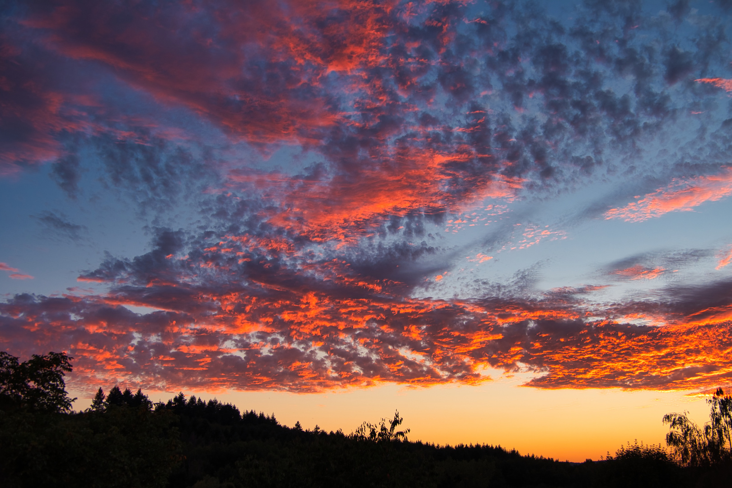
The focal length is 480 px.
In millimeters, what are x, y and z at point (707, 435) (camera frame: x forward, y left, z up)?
(41656, -29359, -16496)

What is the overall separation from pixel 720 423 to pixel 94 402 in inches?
1950

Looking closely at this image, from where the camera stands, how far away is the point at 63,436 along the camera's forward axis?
21328 millimetres

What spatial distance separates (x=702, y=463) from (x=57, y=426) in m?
46.5

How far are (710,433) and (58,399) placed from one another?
4981 cm

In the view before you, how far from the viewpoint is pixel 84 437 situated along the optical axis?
72.7 ft

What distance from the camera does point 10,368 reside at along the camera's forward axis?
27.6 metres

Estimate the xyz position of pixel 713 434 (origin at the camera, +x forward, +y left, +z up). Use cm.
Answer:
(4144, -2975, -1633)

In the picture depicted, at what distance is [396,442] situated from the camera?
26.4 meters

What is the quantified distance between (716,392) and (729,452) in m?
5.23

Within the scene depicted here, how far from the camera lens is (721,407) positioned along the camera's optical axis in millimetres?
41781

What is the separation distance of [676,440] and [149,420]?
4288 cm

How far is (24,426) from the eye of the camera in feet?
71.6

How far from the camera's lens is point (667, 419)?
4462 cm

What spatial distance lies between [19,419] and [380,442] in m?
17.2

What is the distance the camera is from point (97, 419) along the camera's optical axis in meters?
27.9

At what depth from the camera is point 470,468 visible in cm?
6856

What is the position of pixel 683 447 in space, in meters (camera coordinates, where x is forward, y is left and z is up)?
(42.00, -27.52, -17.61)
